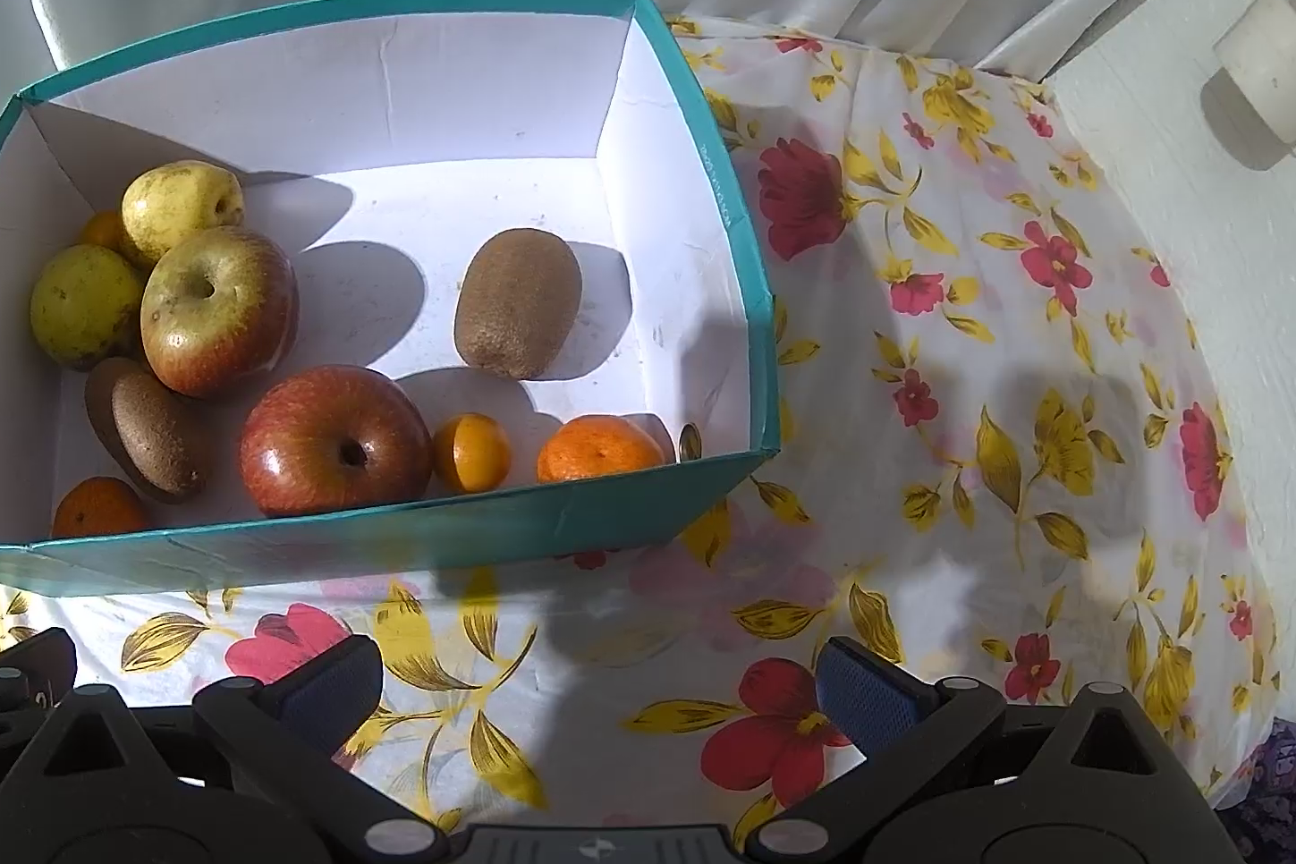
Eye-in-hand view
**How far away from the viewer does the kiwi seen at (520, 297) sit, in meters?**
0.249 meters

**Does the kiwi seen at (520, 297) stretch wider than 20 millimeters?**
yes

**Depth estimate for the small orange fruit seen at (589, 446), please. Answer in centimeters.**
23.9 centimeters

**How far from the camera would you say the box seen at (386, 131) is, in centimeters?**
27.6 centimeters

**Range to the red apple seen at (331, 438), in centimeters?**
20.8 centimeters

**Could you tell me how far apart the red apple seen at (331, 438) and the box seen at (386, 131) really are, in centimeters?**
16.7 centimeters

